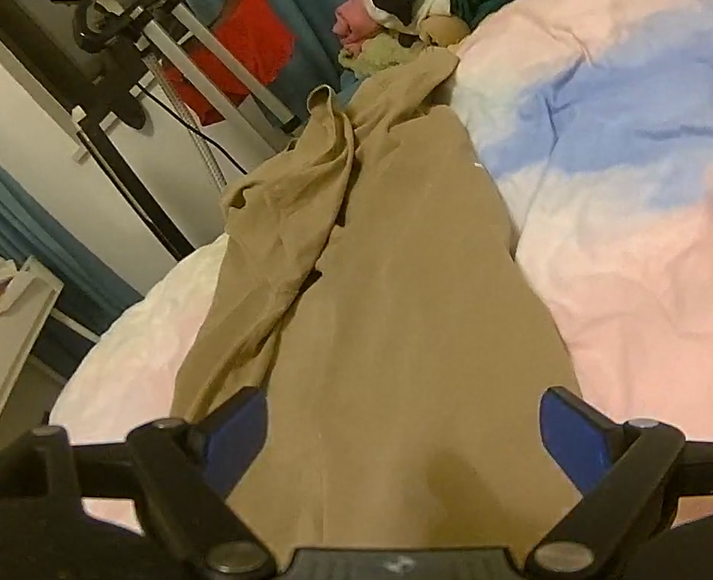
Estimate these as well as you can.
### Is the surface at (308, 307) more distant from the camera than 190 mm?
yes

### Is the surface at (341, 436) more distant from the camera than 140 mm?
yes

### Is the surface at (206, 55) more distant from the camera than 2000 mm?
no

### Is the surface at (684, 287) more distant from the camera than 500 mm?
no

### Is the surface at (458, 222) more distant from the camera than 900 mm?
no

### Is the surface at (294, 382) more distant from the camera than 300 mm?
yes

